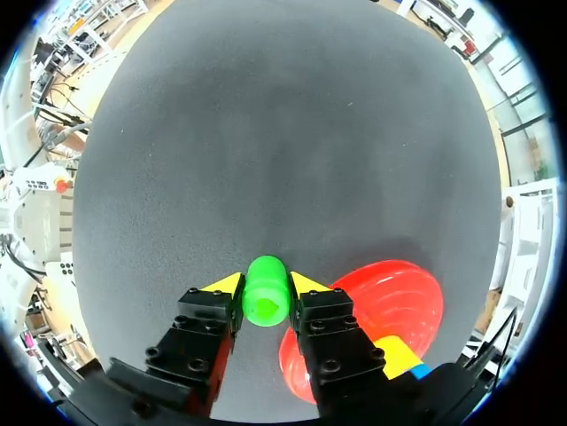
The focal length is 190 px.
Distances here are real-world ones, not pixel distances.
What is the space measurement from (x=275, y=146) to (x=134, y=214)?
5.31 inches

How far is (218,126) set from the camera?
13.4cm

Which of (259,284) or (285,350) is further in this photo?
(285,350)

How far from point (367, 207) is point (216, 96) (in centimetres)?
15.3

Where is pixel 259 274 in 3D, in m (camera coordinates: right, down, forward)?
(-0.007, 0.033, 0.088)

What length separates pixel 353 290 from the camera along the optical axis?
4.23 inches

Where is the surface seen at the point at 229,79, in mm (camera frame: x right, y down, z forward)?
(-39, -114, 136)

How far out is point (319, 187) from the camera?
0.426 ft

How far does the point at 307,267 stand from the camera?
0.128 metres

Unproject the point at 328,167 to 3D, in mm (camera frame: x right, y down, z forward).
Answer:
(40, -29, 130)

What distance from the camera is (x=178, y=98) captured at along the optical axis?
137 mm

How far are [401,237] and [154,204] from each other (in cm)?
20.5

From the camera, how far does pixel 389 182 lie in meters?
0.128

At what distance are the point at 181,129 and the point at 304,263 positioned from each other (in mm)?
146

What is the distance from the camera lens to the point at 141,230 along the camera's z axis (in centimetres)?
13.3

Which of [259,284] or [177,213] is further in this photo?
[177,213]

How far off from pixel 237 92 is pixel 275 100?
1.33 inches

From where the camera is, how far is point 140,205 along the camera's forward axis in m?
0.134

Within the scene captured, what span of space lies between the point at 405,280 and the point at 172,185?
192 mm

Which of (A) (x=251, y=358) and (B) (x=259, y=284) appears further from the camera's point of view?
(A) (x=251, y=358)

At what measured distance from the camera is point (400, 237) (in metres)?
0.126
